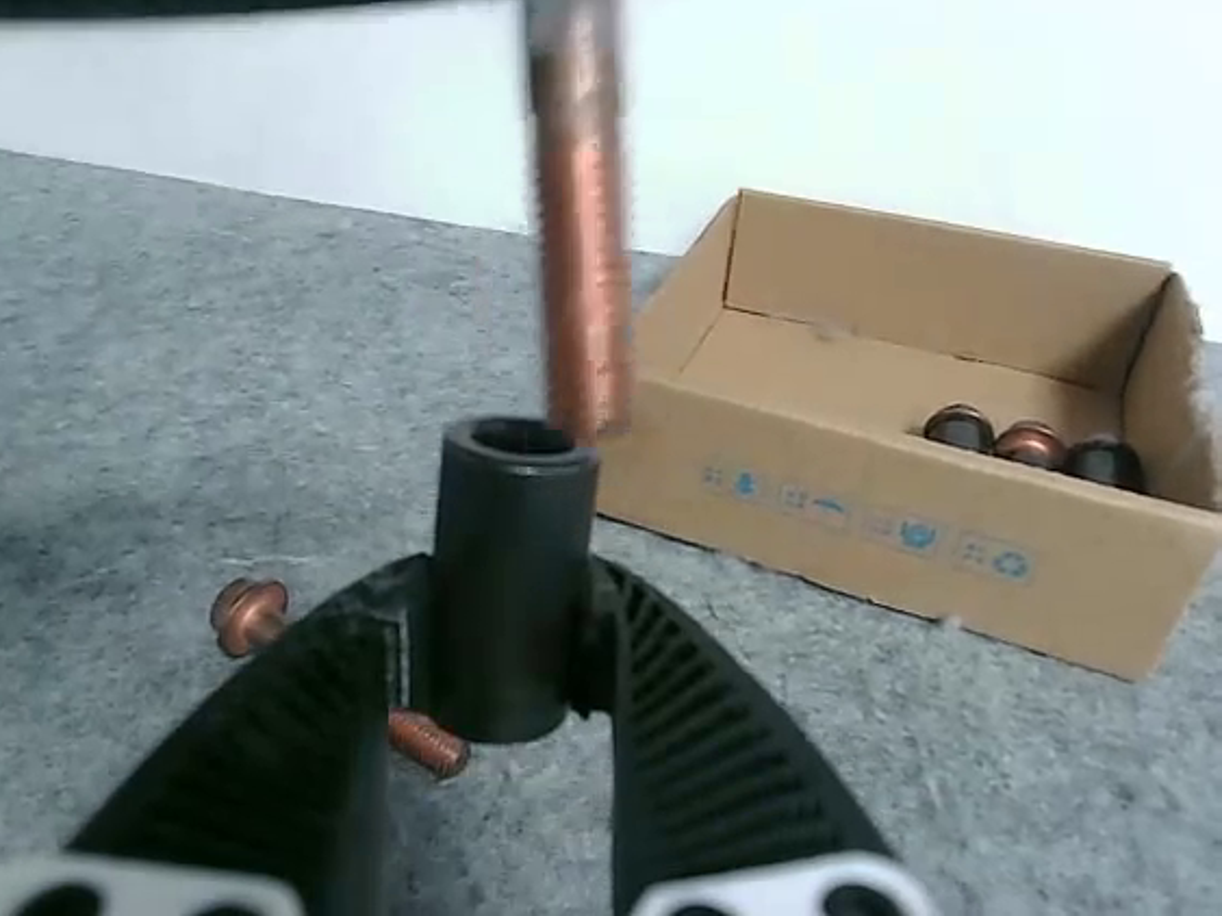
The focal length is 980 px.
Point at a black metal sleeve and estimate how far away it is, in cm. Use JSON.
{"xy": [515, 513], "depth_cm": 11.3}
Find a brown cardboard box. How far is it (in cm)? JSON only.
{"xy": [810, 331], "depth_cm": 39.3}
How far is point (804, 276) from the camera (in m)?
0.388
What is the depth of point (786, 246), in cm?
38.5
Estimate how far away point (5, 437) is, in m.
0.326
